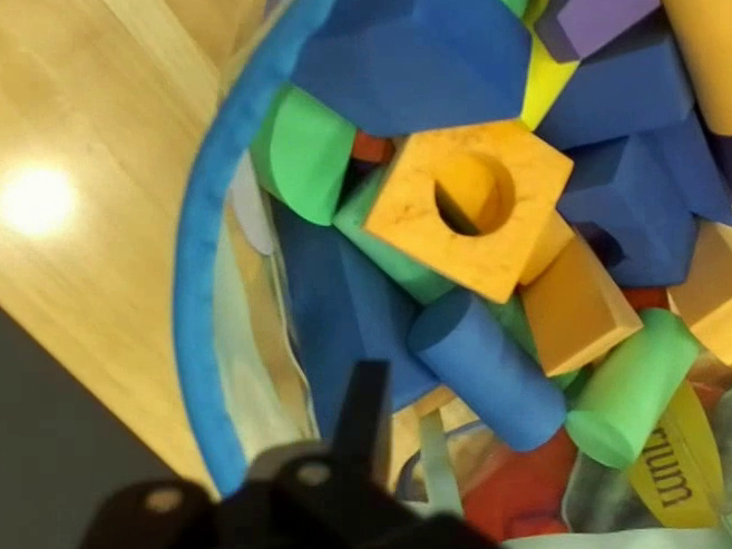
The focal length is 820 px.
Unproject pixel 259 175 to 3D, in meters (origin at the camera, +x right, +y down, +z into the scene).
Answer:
(-0.046, -0.044, 0.374)

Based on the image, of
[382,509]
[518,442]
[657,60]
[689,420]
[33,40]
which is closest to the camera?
[382,509]

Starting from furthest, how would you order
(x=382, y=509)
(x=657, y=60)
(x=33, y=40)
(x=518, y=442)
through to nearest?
(x=33, y=40), (x=518, y=442), (x=657, y=60), (x=382, y=509)

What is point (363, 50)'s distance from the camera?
28.9cm

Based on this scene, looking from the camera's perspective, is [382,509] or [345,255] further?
[345,255]

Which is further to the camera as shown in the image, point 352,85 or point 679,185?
point 679,185

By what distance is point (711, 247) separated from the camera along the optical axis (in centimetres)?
39.0

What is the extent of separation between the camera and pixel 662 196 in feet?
1.242

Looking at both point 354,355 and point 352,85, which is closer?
point 352,85

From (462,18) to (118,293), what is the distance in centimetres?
33.3

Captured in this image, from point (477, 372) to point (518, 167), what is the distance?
0.305 ft

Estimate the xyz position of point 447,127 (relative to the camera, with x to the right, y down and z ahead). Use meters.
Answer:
(0.034, -0.060, 0.334)

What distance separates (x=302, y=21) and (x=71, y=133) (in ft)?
1.112

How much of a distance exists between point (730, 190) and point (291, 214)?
21.9 centimetres

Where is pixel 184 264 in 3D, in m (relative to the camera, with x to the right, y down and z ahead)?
(-0.047, -0.002, 0.224)

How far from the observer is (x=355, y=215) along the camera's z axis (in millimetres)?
373

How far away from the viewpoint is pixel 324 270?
0.384 metres

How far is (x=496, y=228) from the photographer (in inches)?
14.28

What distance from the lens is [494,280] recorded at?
1.191 ft

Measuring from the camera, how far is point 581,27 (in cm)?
29.8

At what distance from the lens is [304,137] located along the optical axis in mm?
363

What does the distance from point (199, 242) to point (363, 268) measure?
0.170m
